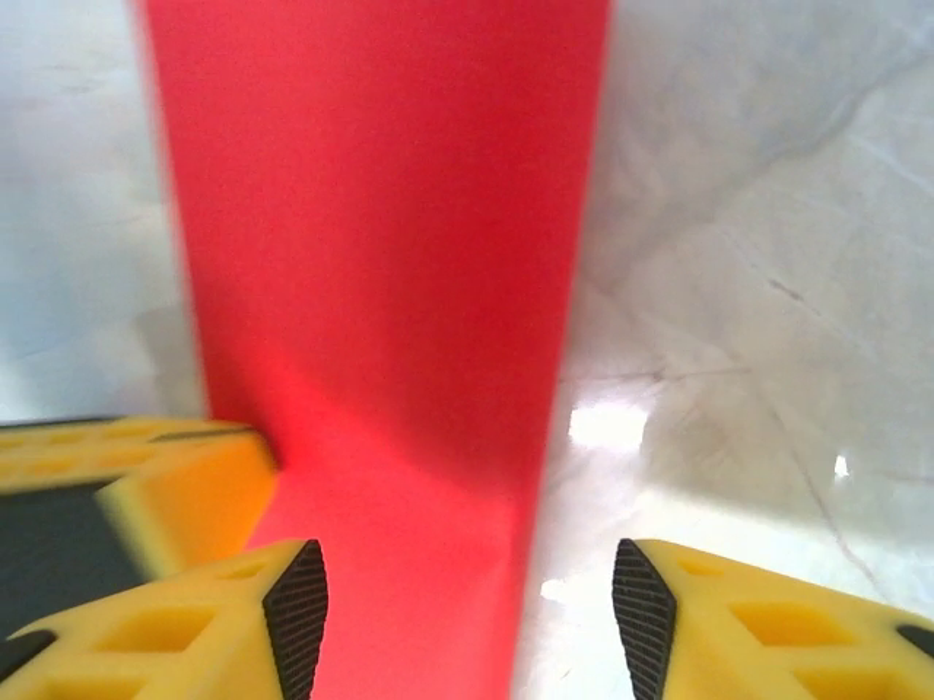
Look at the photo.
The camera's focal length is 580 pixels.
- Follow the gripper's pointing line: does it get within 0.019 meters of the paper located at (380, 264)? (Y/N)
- N.
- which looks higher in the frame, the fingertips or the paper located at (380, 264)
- In the frame, the paper located at (380, 264) appears higher than the fingertips.
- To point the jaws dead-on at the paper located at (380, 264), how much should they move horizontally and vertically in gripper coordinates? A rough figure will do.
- Shift 2 centimeters to the left and 4 centimeters up.
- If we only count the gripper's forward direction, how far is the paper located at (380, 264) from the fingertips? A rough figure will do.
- The paper located at (380, 264): 3 centimeters.
